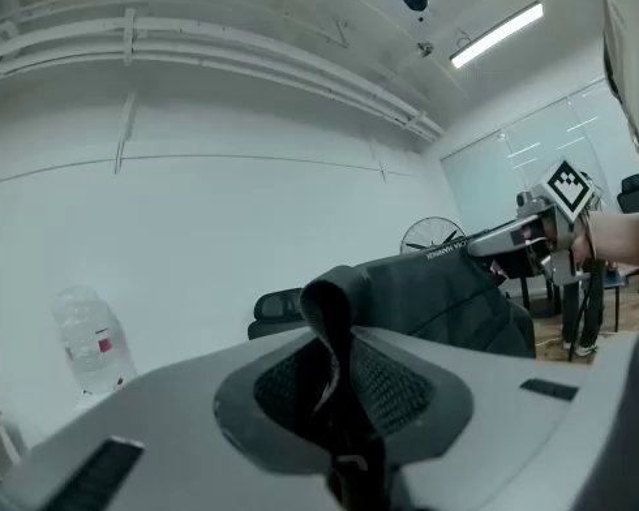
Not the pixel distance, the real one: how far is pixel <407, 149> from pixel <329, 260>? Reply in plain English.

distance from pixel <407, 149> to pixel <329, 260> is roughly 8.0 ft

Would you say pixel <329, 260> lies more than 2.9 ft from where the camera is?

yes

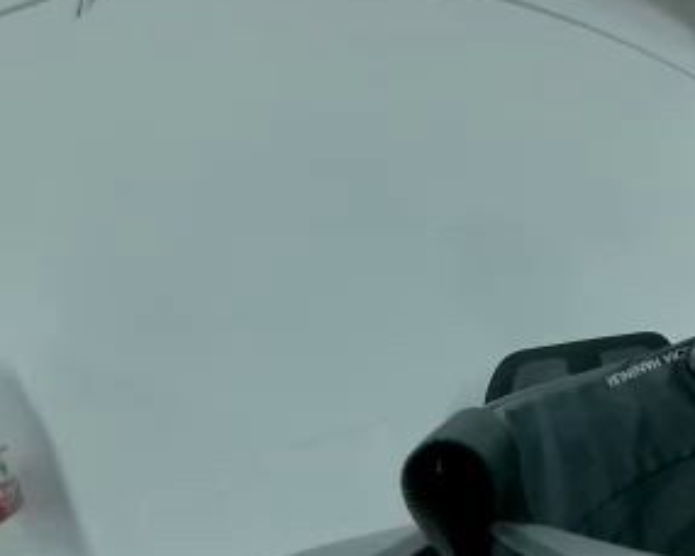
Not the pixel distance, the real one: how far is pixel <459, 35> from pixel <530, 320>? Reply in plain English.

distance from pixel <459, 35> to pixel <530, 320> is roughly 2.5 ft

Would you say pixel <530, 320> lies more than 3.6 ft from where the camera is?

no

